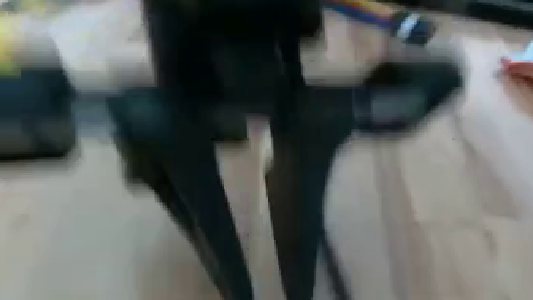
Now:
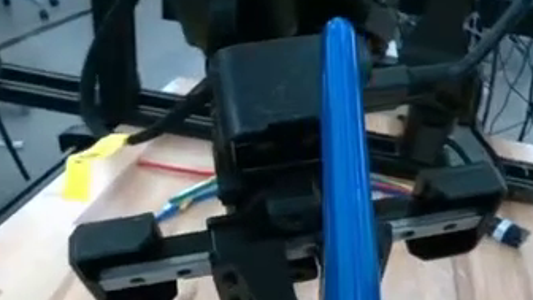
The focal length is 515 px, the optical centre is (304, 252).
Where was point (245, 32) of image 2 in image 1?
out of view
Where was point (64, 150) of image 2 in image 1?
out of view
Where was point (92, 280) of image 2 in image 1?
moved
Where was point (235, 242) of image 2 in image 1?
moved
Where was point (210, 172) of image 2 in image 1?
out of view
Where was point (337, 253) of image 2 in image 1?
moved
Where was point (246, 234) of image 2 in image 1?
moved
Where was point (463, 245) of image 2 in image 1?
moved
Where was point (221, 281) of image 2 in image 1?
moved
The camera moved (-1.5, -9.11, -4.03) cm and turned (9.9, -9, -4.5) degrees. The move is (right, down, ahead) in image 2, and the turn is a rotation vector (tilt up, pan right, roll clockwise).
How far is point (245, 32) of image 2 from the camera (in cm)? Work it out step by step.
In image 1: out of view, so can't triangulate
Estimated depth ≈ 21.4 cm
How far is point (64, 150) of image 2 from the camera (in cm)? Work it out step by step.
In image 1: out of view, so can't triangulate
Estimated depth ≈ 56.2 cm
